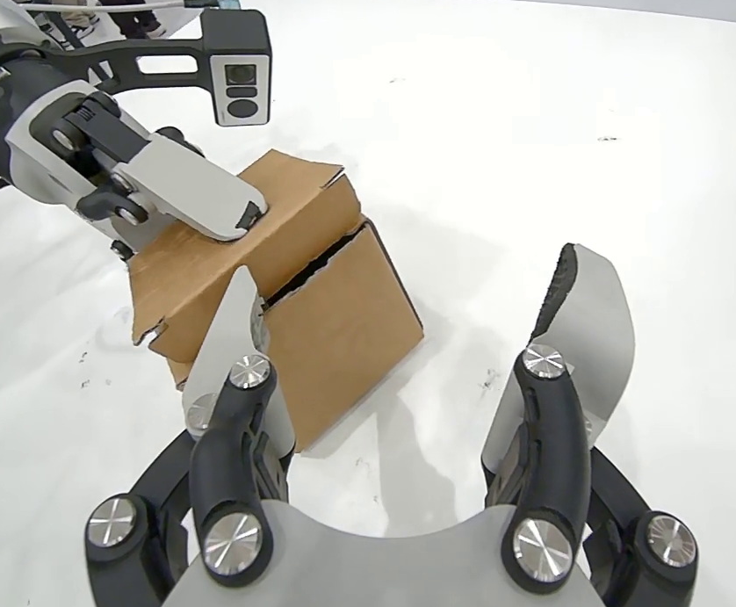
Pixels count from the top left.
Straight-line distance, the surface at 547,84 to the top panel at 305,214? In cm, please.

23.2

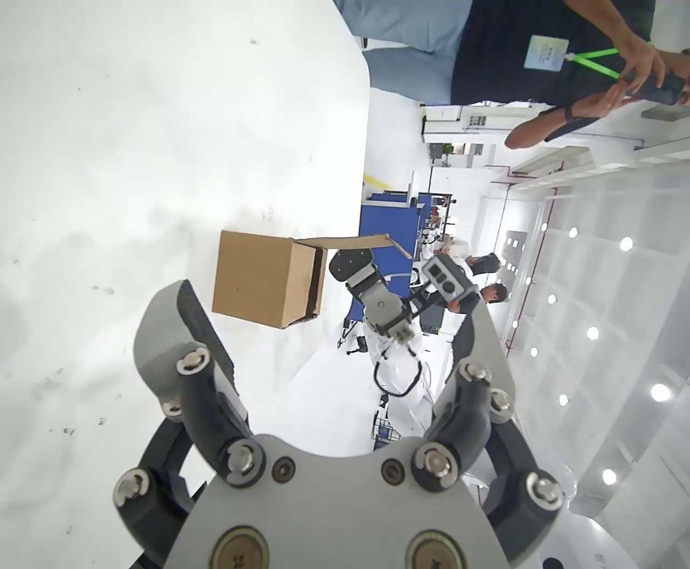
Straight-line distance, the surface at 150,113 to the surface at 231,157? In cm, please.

8.1

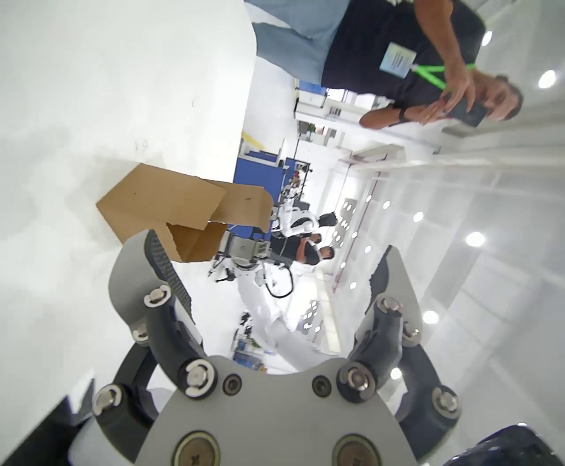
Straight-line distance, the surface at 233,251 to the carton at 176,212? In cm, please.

17.2

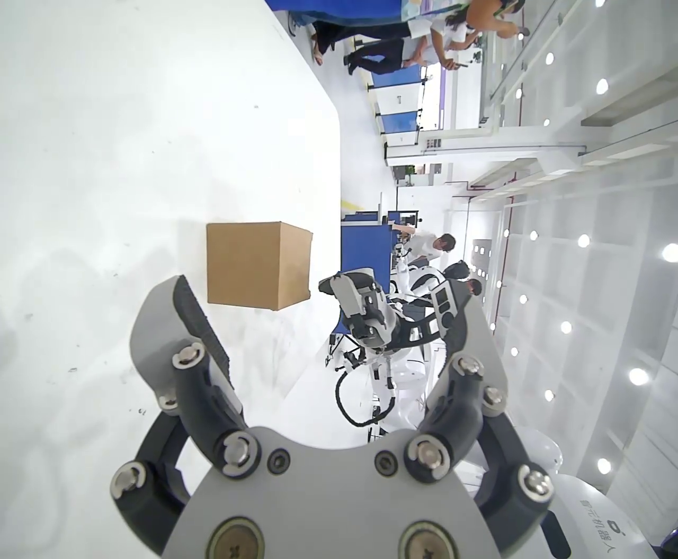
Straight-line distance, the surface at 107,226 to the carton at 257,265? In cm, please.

11.2

